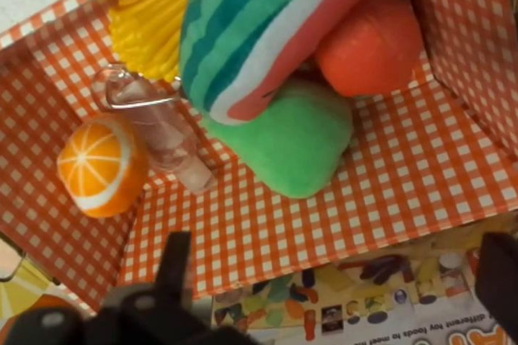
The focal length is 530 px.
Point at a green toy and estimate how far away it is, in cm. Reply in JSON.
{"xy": [302, 140], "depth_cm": 27.3}
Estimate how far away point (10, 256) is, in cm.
29.1
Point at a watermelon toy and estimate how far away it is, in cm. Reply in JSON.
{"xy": [261, 11], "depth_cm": 17.4}
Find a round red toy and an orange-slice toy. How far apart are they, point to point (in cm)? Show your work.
Round red toy: at (374, 46), depth: about 24.0 cm
Orange-slice toy: at (103, 164), depth: about 29.6 cm
Difference across the image: about 14.6 cm
Depth difference = 29.6 - 24.0 = 5.6 cm
Straight-line distance = sqrt(difference across the image^2 + depth difference^2) = sqrt(14.6^2 + 5.6^2) = 15.6 cm
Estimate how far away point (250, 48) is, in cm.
18.2
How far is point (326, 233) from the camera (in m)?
0.283
